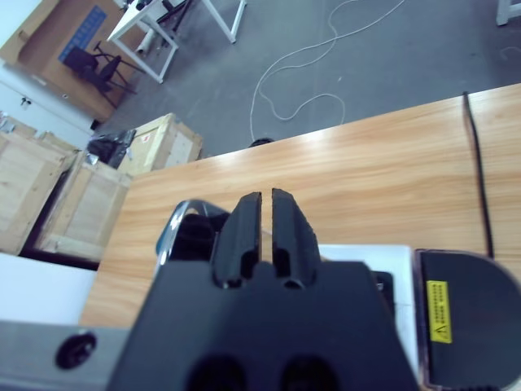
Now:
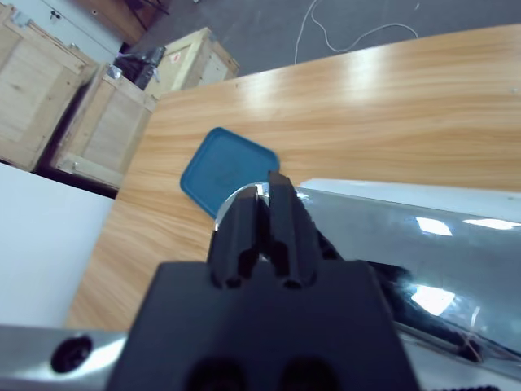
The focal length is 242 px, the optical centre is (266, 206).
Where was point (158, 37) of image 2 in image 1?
[127, 113]
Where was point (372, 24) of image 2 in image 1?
[306, 96]
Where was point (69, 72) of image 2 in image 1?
[51, 165]
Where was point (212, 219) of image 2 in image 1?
hidden
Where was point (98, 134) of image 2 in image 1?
[79, 214]
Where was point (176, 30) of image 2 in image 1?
[145, 111]
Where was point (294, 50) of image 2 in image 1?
[249, 121]
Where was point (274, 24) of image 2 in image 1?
[230, 101]
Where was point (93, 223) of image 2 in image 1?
[79, 297]
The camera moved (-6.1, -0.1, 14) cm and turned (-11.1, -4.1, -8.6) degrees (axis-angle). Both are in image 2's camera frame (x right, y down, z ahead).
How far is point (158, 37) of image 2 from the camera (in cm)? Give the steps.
Match in image 1: (127, 113)
Lens distortion: small
Corrected for the turn = (127, 113) rotated by (11.1, 4.1, 8.6) degrees = (156, 38)
Disparity in x = 156 − 158 = -2 px, too small to triangulate
Depth by eye ≈ 271.9 cm
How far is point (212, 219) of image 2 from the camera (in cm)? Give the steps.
Match in image 1: hidden, so can't triangulate
Depth by eye ≈ 45.2 cm
